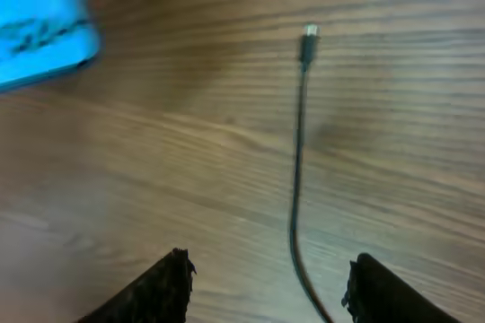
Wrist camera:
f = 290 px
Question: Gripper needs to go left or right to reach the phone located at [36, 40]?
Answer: Left.

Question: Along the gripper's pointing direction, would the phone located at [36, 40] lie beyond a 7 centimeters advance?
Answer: No.

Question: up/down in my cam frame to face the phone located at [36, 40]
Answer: Up.

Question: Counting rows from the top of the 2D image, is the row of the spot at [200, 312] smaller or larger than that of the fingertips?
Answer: Larger.

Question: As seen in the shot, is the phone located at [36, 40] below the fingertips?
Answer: No.

